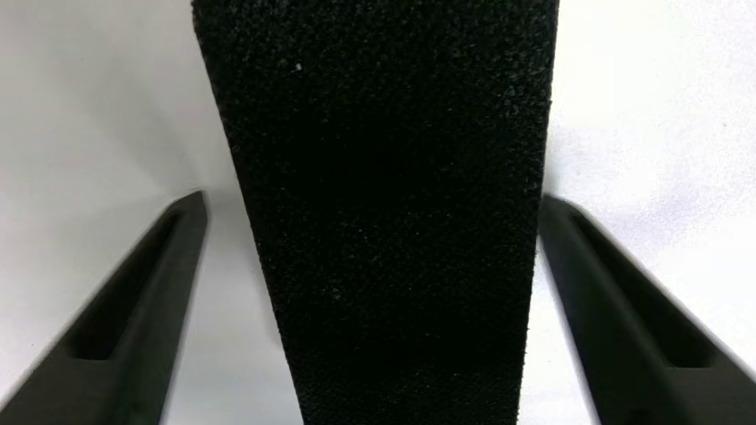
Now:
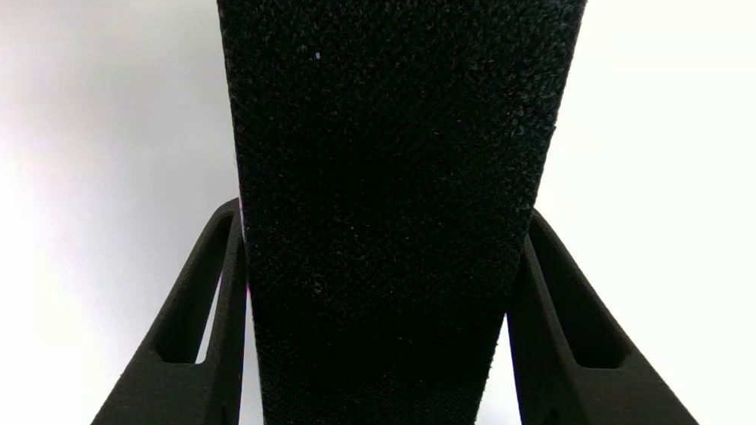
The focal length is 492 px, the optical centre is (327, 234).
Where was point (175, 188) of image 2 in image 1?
[26, 199]
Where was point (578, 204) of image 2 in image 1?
[589, 186]
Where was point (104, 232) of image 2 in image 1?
out of view
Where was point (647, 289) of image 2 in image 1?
[675, 284]
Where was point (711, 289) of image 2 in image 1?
out of view
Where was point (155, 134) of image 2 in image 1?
out of view
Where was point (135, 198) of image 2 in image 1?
out of view
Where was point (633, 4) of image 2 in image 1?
out of view
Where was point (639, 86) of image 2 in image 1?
[690, 9]
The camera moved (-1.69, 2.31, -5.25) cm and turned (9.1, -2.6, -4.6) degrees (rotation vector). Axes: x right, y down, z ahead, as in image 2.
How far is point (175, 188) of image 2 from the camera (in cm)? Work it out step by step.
Same point in image 1: (26, 199)
Lens distortion: small
With the camera's turn undone = (26, 199) rotated by (-9.1, 2.6, 4.6) degrees = (57, 255)
Shift in x = 57 - 175 = -118 px
Pixels from centre = 57 - 327 = -270 px
Depth = (focal length × move right - pixels from centre × move ahead) / shift = (492 × (-1.69) - (-270) × (-5.25)) / (-118) = (-831.48 - 1417.5) / (-118) = -2248.98 / (-118) = 19.1 cm
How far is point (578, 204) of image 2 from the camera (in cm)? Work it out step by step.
Same point in image 1: (589, 186)
Lens distortion: small
With the camera's turn undone = (589, 186) rotated by (-9.1, 2.6, 4.6) degrees = (618, 287)
Shift in y = 287 - 204 = 83 px
Pixels from centre = 287 - 234 = 53 px
Depth = (focal length × move down - pixels from centre × move ahead) / shift = (492 × 2.31 - 53 × (-5.25)) / 83 = (1136.52 - (-278.25)) / 83 = 1414.77 / 83 = 17.0 cm
